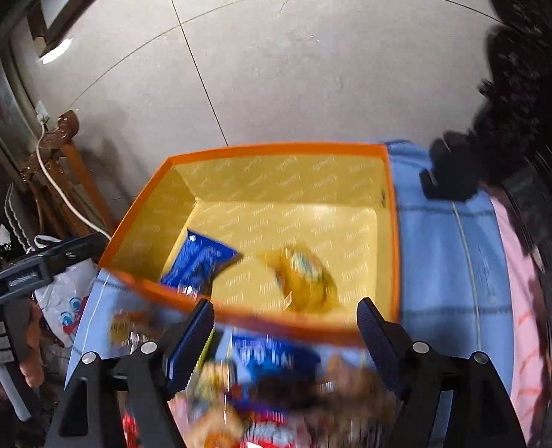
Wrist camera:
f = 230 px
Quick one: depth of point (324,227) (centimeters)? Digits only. 33.4
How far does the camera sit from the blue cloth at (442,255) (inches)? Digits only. 10.1
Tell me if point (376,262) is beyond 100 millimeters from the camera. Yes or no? yes
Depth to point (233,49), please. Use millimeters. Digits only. 289
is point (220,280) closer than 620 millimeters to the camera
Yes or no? yes
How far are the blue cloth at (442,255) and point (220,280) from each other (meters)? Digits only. 0.318
